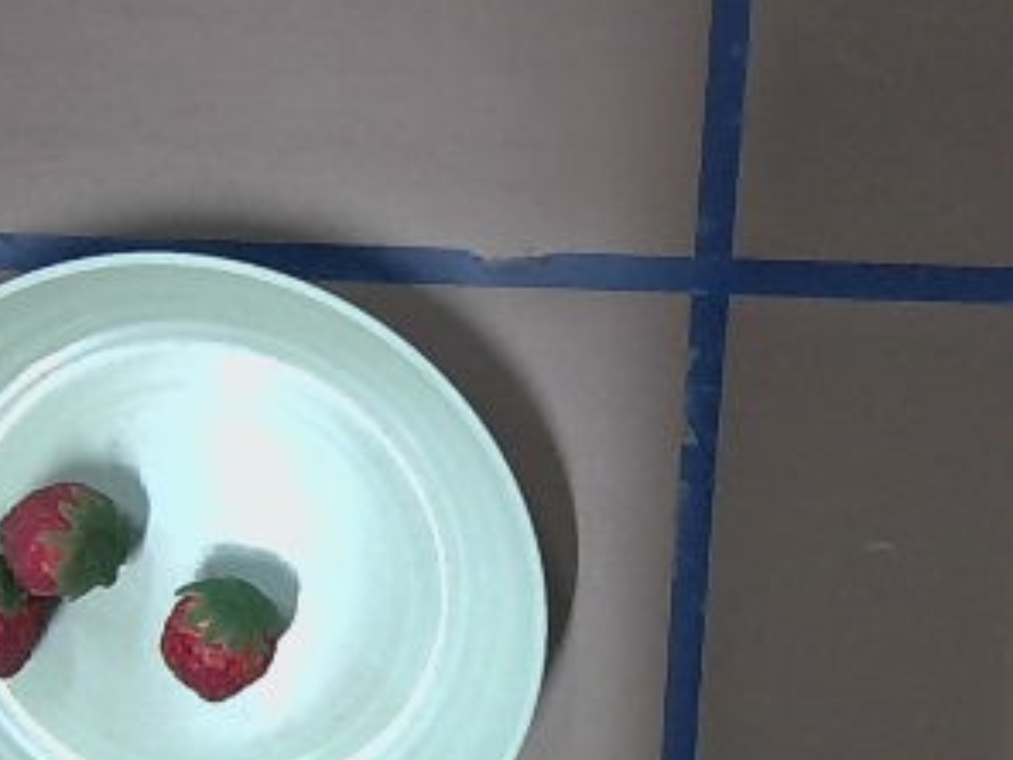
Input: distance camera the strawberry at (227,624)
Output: 420 millimeters
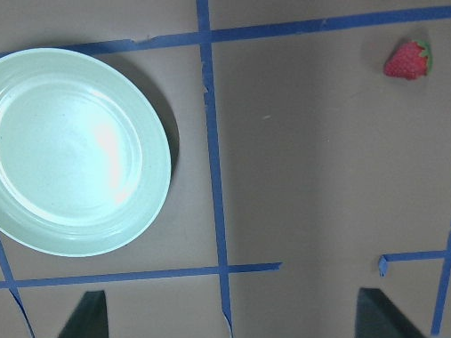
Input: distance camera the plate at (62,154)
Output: 390 millimeters
